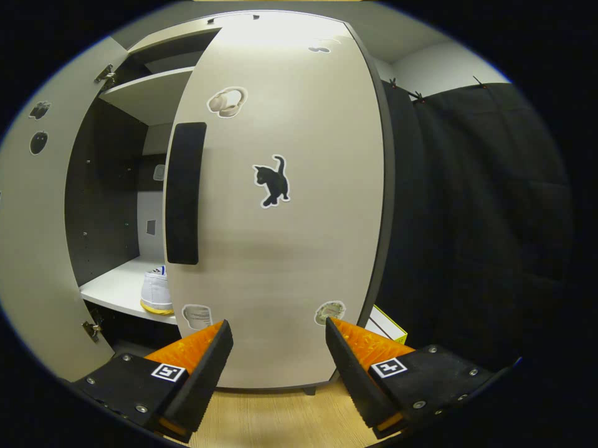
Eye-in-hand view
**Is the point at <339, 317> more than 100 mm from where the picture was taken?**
Yep.

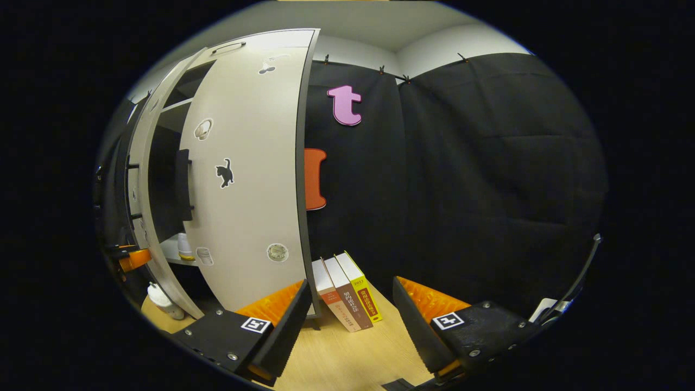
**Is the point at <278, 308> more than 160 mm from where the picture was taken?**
Nope.

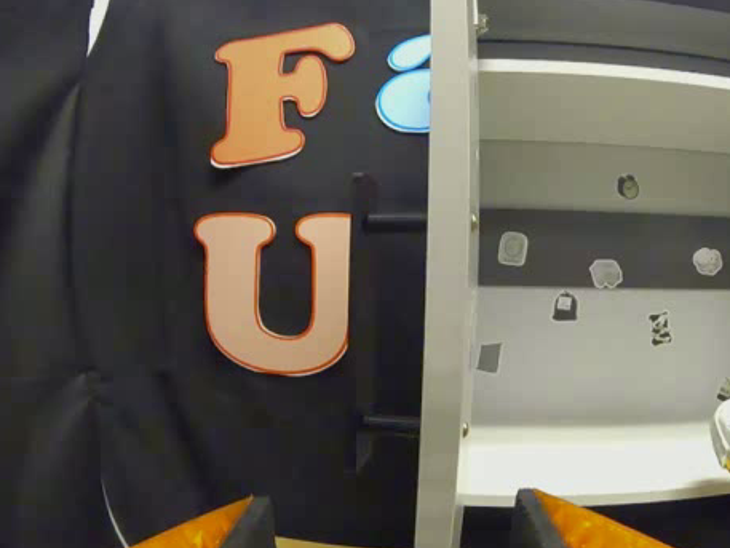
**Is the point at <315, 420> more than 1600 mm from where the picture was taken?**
Nope.

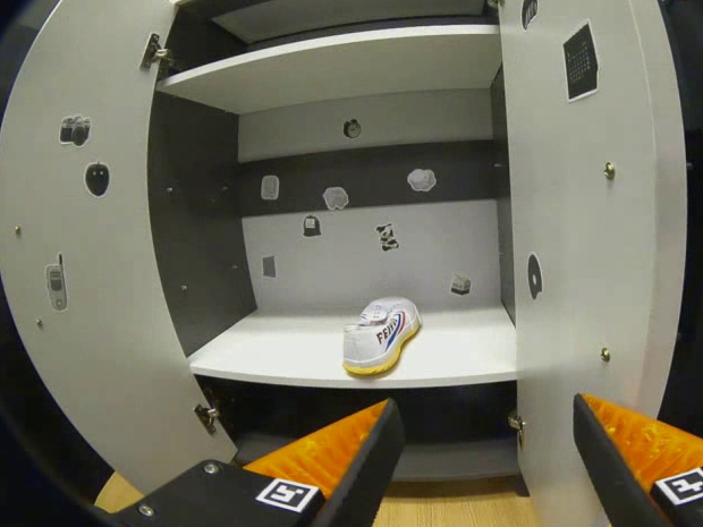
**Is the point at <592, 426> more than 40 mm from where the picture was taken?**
Yep.

